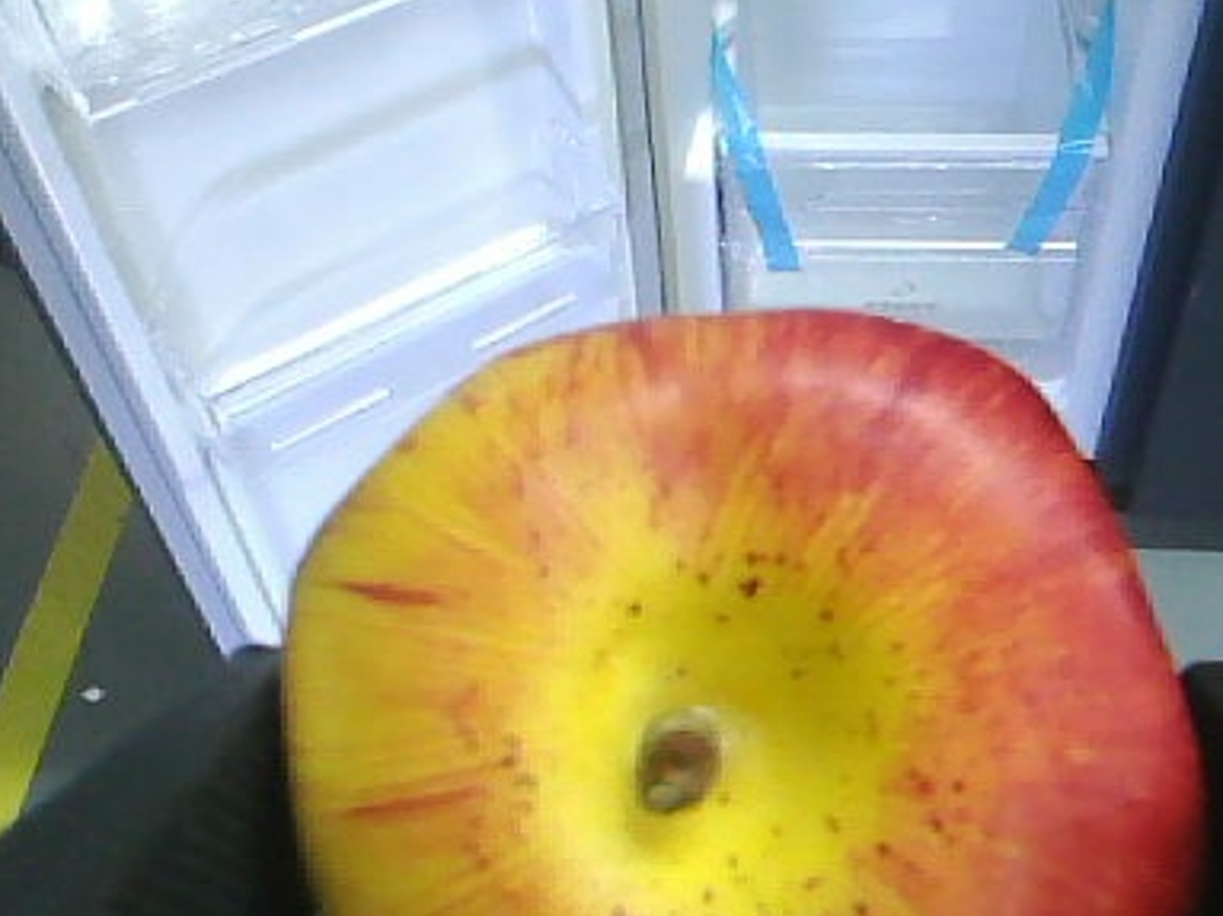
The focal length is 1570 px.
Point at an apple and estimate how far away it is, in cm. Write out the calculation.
Position in the image: (745, 745)
Opposite edges: (290, 766), (1194, 739)
Size in pixels = sqrt((1194 - 290)^2 + (766 - 739)^2) = 904 px
Actual size ≈ 6.0 cm
Distance from the camera = focal length * actual size / size in pixels = 1570 * 6.0 / 904 = 10.4 cm
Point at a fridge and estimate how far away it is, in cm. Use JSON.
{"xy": [384, 23], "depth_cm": 84.6}
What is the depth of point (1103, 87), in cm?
118.0
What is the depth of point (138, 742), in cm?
10.3
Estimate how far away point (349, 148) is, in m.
0.893
